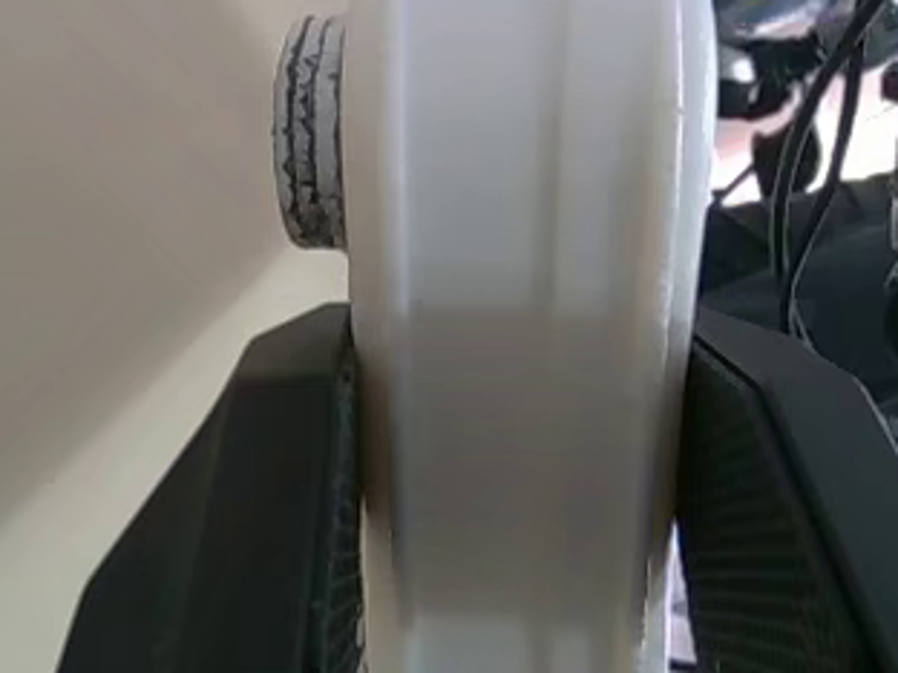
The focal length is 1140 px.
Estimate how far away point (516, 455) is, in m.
0.087
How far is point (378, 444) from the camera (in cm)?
8.9
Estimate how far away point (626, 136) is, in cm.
7.9
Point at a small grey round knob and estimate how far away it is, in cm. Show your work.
Pixel: (303, 130)
Edges: (309, 18), (309, 245)
Span in the image = 245 - 18 = 227 px
Physical span ≈ 2.0 cm
Depth = focal length · physical span / span in the image = 1140 · 2.0 / 227 = 10.0 cm
